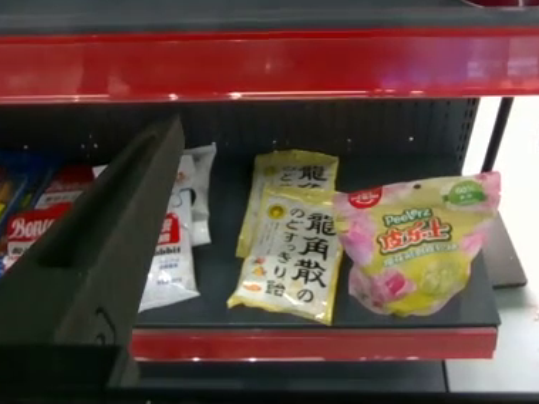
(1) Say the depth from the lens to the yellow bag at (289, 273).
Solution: 61.0 cm
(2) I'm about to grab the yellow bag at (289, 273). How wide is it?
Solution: 11.8 cm
